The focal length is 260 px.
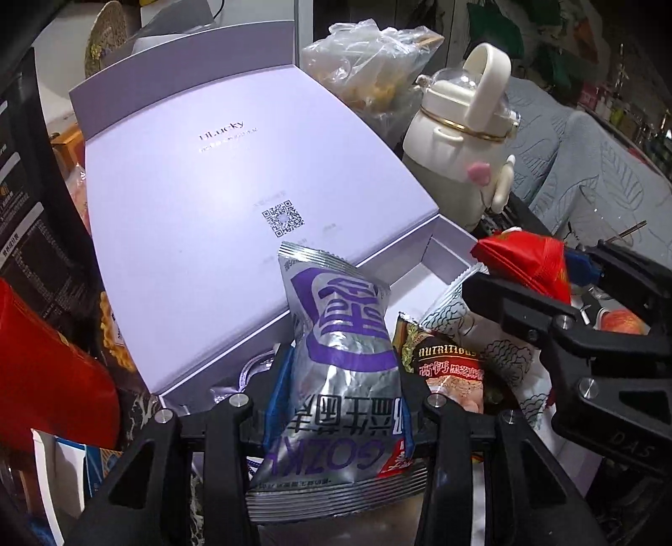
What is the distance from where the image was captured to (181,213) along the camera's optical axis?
12.5 cm

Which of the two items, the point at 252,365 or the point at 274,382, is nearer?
the point at 274,382

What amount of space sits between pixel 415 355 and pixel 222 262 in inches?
4.31

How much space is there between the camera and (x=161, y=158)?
0.425 feet

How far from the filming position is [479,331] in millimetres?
113

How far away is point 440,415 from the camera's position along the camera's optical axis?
0.223 feet

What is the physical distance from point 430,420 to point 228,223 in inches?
5.25

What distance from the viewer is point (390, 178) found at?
0.174m

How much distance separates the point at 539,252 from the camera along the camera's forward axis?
2.97 inches

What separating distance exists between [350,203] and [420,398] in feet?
0.399

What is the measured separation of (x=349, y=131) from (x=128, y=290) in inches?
7.43

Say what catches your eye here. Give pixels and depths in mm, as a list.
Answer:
- open lilac cardboard gift box (445, 244): 189 mm
- box lid (235, 210): 135 mm
- dark packet marked NUTRITIOUS (445, 370): 105 mm

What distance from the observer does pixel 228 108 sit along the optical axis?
0.509ft

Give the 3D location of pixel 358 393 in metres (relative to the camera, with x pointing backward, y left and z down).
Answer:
(-0.070, -0.007, 0.032)

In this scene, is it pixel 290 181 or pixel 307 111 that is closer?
pixel 290 181

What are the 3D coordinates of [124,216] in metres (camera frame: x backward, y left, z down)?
(-0.113, 0.128, -0.041)

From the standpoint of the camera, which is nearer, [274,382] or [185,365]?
[274,382]

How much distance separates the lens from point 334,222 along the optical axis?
0.150 metres
